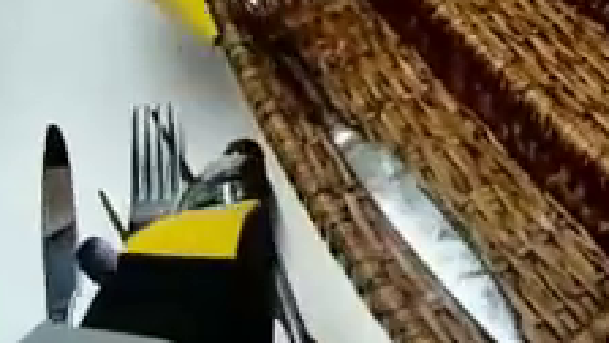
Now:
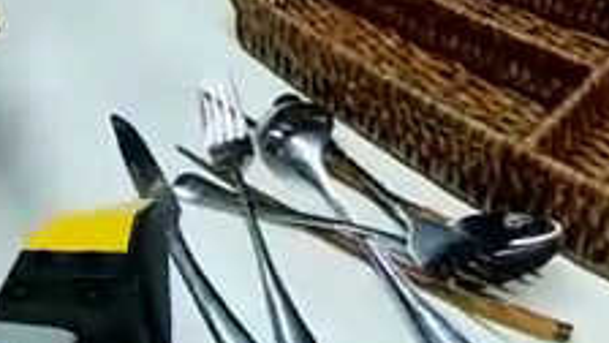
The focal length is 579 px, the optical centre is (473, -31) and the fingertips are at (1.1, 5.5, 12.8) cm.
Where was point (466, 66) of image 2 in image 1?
[501, 142]
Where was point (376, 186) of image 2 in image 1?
[301, 328]
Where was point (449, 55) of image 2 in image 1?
[482, 118]
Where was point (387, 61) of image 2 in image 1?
[391, 109]
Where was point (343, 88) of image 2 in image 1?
[288, 170]
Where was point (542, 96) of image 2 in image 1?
[598, 229]
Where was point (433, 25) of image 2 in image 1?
[462, 71]
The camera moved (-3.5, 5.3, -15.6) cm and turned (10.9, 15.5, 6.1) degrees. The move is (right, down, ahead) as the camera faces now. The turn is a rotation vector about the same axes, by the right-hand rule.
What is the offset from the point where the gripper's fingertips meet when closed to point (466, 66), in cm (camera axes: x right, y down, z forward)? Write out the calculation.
Match in image 1: (501, 142)
Lens distortion: small
Without the rotation = (501, 142) rotated by (-10.9, -15.5, -6.1) degrees = (365, 281)
Shift in y = 281 - 66 = 215 px
Pixels from centre = 281 - (-31) = 312 px
Depth = (focal length × move down - pixels from centre × move ahead) / shift = (579 × 5.3 - 312 × (-15.6)) / 215 = (3068.7 - (-4867.2)) / 215 = 7935.9 / 215 = 36.9 cm
Right of the camera = (x - centre x) × depth / focal length = (466 - 473) × 36.9 / 579 = -0.4 cm
Down from the camera = (y - centre y) × depth / focal length = (66 - (-31)) × 36.9 / 579 = 6.2 cm
Offset = (right, down, depth) - fingertips = (-0.4, 6.2, 36.9) - (1.1, 5.5, 12.8) = (-1.5, 0.7, 24.1) cm
Between the fingers? no
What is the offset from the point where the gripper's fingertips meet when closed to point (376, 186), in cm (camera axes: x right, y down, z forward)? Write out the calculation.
Match in image 1: (301, 328)
Lens distortion: too large to triangulate
Depth by eye ≈ 27.0 cm
Right of the camera ≈ -4.8 cm
Down from the camera ≈ 10.8 cm
Offset = (right, down, depth) - fingertips = (-4.8, 10.8, 27.0) - (1.1, 5.5, 12.8) = (-5.9, 5.3, 14.2) cm
Between the fingers? no
